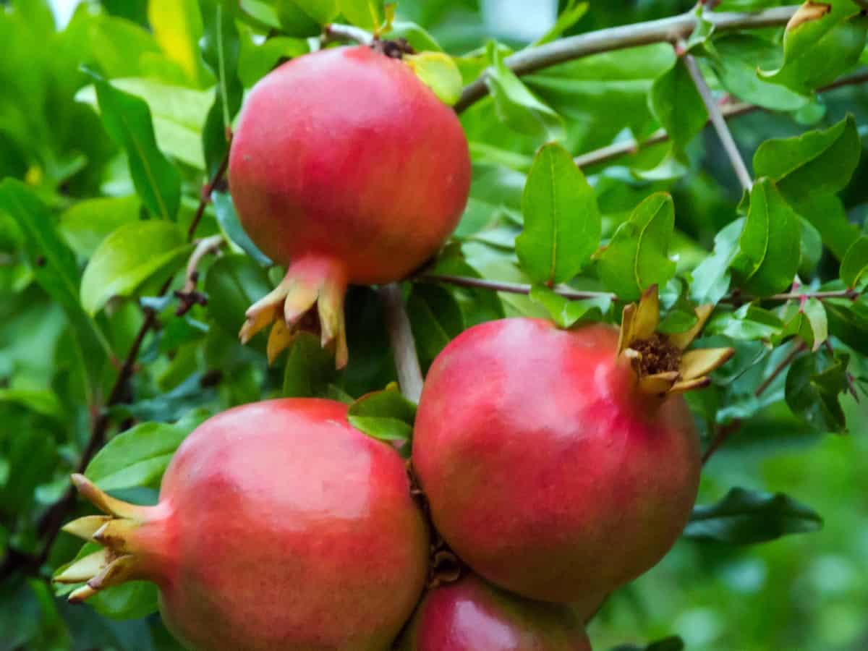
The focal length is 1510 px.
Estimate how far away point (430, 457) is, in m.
0.459
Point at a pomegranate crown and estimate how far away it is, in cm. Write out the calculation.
Position in the image: (665, 350)
Edge pixels: (622, 316), (710, 383)
Apparent span = √((710 - 622)² + (383 - 316)²) = 111 px
True span ≈ 3.2 cm
Distance from the camera = focal length × true span / apparent span = 1510 × 3.2 / 111 = 43.5 cm
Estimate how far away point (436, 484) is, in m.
0.456
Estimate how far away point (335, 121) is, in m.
0.479
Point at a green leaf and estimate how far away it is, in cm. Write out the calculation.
Position in the image: (139, 148)
Edge pixels: (91, 72), (174, 216)
Apparent span = √((174 - 91)² + (216 - 72)²) = 166 px
True span ≈ 6.3 cm
Distance from the camera = focal length × true span / apparent span = 1510 × 6.3 / 166 = 57.3 cm
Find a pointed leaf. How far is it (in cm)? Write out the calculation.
Position in the image: (557, 218)
Edge pixels: (555, 282), (559, 145)
Apparent span = √((559 - 555)² + (282 - 145)²) = 137 px
True span ≈ 4.4 cm
Distance from the camera = focal length × true span / apparent span = 1510 × 4.4 / 137 = 48.5 cm
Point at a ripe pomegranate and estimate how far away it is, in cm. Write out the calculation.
Position in the image: (343, 182)
Edge pixels: (273, 356), (383, 55)
Apparent span = √((383 - 273)² + (356 - 55)²) = 320 px
True span ≈ 10.4 cm
Distance from the camera = focal length × true span / apparent span = 1510 × 10.4 / 320 = 49.1 cm
